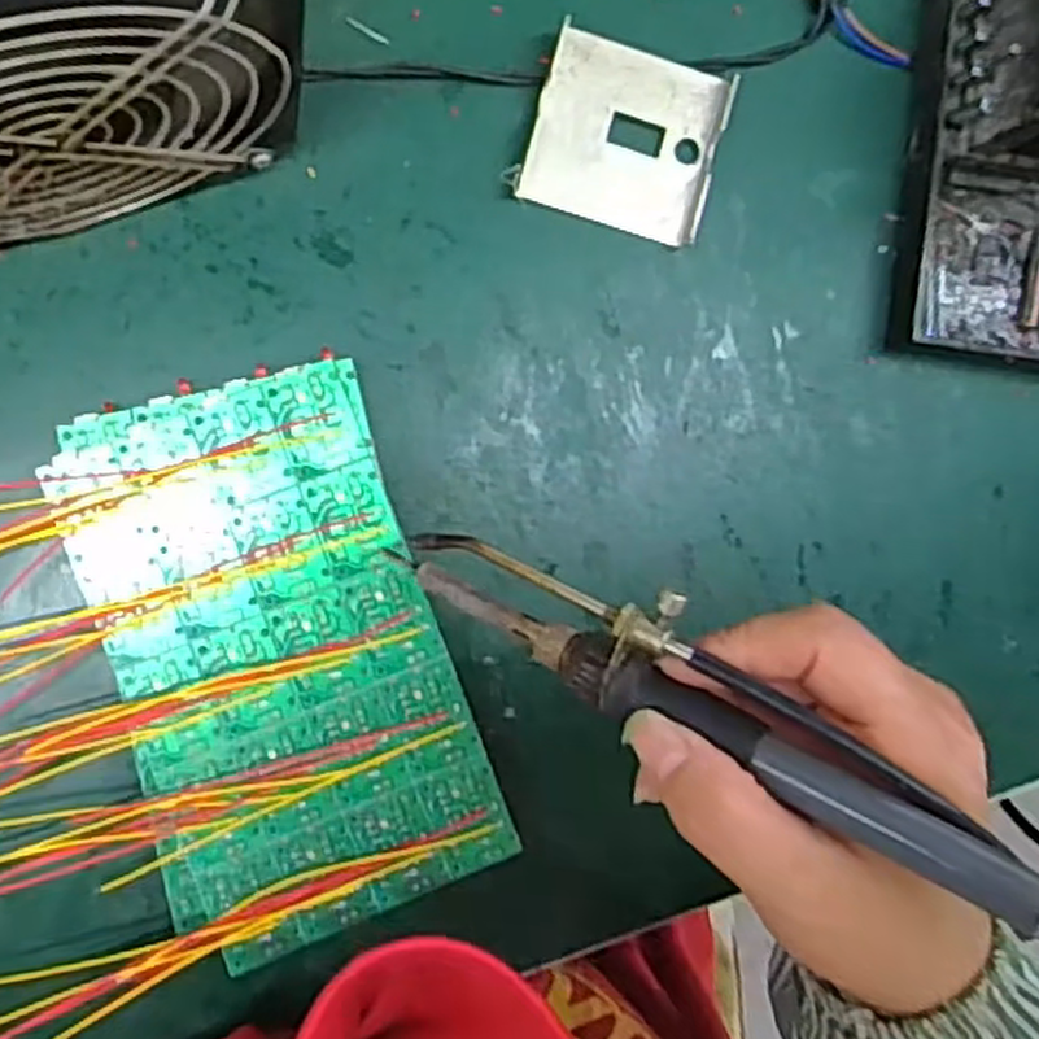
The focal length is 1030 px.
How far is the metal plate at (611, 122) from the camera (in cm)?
37.7
